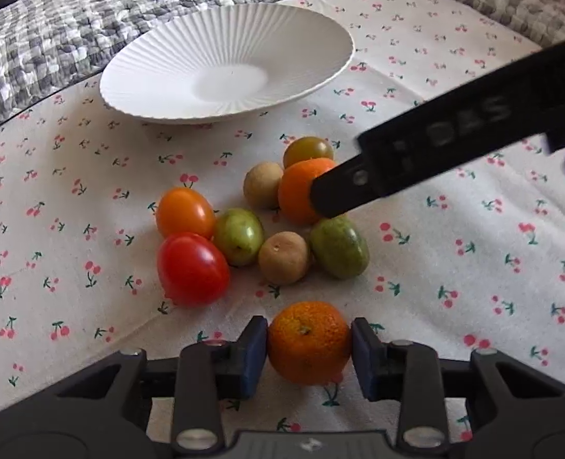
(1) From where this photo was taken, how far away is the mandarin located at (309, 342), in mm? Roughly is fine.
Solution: roughly 134mm
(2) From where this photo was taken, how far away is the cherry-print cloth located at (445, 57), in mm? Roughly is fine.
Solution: roughly 340mm
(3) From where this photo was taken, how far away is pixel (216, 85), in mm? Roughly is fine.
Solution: roughly 322mm
